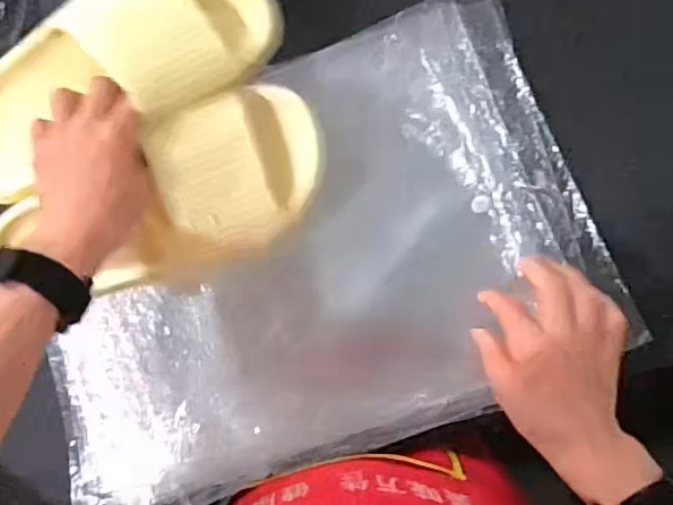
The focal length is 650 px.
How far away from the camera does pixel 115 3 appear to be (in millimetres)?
415

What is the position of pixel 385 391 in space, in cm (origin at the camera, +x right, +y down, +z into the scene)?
(3.7, 10.9, 51.4)

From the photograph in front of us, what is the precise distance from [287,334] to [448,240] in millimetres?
149

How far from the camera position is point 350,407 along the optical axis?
0.514m

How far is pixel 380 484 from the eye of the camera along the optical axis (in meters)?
0.426

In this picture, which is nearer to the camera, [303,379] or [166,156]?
[166,156]

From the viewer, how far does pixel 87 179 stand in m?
0.366

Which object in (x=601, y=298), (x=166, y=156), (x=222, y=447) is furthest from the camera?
(x=222, y=447)

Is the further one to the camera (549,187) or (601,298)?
(549,187)

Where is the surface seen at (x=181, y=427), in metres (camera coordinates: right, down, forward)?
(-0.125, 0.142, 0.507)

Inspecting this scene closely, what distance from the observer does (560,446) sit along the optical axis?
1.399 feet

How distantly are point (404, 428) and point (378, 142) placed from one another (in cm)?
22.8

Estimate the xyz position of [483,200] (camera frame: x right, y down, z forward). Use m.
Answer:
(0.113, -0.040, 0.528)

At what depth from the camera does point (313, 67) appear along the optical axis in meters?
0.533

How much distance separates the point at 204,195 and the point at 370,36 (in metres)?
0.205

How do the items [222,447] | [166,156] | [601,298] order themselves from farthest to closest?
1. [222,447]
2. [601,298]
3. [166,156]

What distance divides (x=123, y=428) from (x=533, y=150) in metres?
0.391

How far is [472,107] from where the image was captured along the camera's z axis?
1.725ft

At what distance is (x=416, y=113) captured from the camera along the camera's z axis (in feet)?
1.737

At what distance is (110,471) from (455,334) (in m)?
0.294

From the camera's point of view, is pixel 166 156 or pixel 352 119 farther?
pixel 352 119

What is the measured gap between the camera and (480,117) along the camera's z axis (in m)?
0.526

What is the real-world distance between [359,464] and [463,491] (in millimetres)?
70
